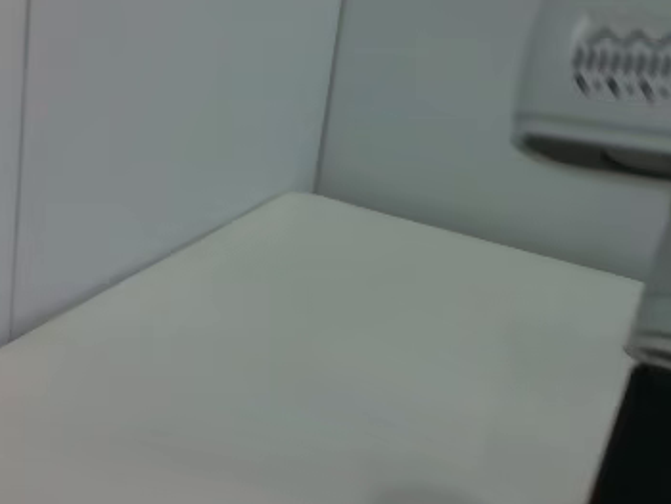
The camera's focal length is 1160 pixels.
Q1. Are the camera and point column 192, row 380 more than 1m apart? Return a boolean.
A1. False

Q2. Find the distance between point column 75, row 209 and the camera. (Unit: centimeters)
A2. Approx. 65.9cm.

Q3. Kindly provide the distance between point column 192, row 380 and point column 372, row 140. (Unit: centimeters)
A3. Approx. 37.6cm.

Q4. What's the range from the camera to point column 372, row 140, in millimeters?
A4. Approx. 952mm.

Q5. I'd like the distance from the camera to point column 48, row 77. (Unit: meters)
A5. Approx. 0.597m.

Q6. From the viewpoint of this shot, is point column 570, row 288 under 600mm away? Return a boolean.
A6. False

